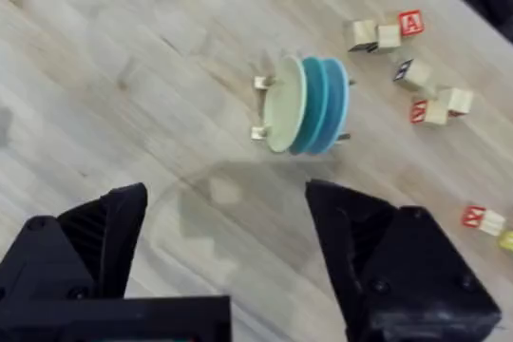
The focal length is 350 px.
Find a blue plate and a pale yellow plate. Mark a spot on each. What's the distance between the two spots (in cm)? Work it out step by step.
Blue plate: at (312, 63), depth ≈ 39.3 cm
Pale yellow plate: at (287, 93), depth ≈ 40.6 cm
Gap across the image ≈ 4.1 cm
Depth gap = 40.6 − 39.3 = 1.3 cm
Distance = √(gap across the image² + depth gap²) = √(4.1² + 1.3²) = 4.3 cm
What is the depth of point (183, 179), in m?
0.48
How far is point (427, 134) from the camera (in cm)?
49.8
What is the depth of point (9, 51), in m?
0.46
